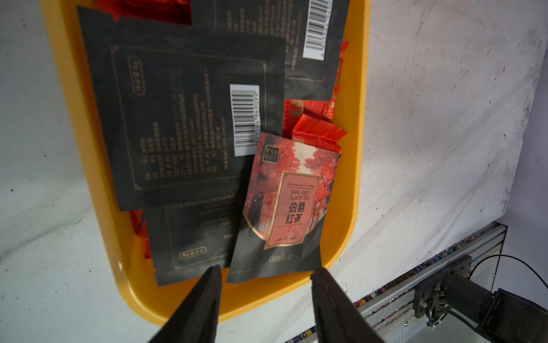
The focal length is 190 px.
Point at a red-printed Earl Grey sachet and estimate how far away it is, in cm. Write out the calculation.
Position in the image: (292, 180)
Opposite edges: (273, 276), (303, 143)
Size in pixels = sqrt((303 - 273)**2 + (276 - 143)**2) = 136 px
Physical size ~ 9.1 cm
Depth = focal length * physical size / size in pixels = 190 * 9.1 / 136 = 12.7 cm
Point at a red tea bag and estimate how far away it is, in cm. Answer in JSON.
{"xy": [314, 132], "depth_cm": 13.5}
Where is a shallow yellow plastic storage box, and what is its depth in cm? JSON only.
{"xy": [155, 301], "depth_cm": 10.8}
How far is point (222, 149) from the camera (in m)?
0.10
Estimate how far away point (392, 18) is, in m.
0.22
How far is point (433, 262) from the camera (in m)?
0.40
